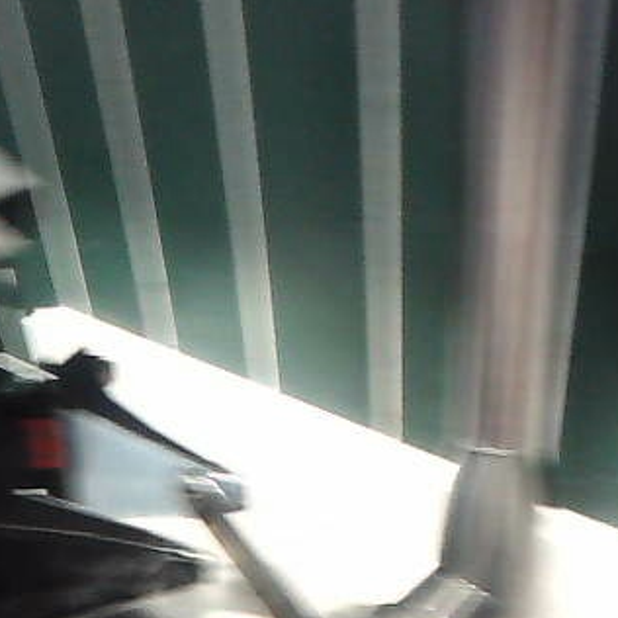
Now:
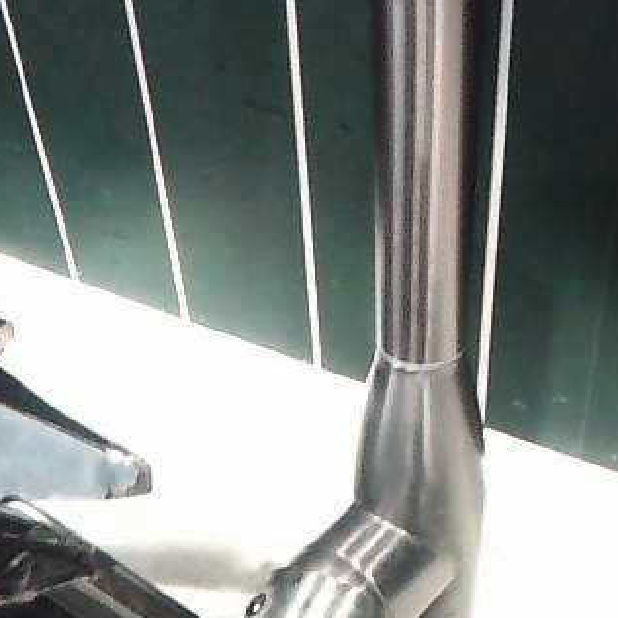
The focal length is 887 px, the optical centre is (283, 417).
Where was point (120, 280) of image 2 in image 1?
[216, 353]
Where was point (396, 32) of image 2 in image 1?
[501, 191]
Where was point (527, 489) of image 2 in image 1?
[587, 561]
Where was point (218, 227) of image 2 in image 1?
[312, 314]
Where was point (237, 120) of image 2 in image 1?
[338, 225]
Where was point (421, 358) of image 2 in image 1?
[506, 446]
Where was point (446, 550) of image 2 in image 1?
[519, 613]
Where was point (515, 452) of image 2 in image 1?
[580, 529]
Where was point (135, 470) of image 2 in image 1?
moved
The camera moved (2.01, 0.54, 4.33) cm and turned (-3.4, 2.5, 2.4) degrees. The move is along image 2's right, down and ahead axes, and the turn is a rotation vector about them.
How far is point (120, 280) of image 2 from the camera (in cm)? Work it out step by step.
In image 1: (216, 353)
Lens distortion: small
Corrected for the turn = (216, 353) rotated by (3.4, -2.5, -2.4) degrees = (173, 303)
Parallax in x = 173 − 120 = 53 px
Pixels from centre = 173 − 283 = -110 px
Depth = (focal length × move right − pixels from centre × move ahead) ÷ parallax = (887 × 2.01 − (-110) × 4.33) ÷ 53 = (1782.87 − (-476.3)) ÷ 53 = 2259.17 ÷ 53 = 42.6 cm
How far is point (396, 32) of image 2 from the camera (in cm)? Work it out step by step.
In image 1: (501, 191)
Lens distortion: small
Corrected for the turn = (501, 191) rotated by (3.4, -2.5, -2.4) degrees = (453, 128)
Parallax in y = 128 − 32 = 96 px
Pixels from centre = 128 − 417 = -289 px
Depth = (focal length × move down − pixels from centre × move ahead) ÷ parallax = (887 × 0.54 − (-289) × 4.33) ÷ 96 = (478.98 − (-1251.37)) ÷ 96 = 1730.35 ÷ 96 = 18.0 cm
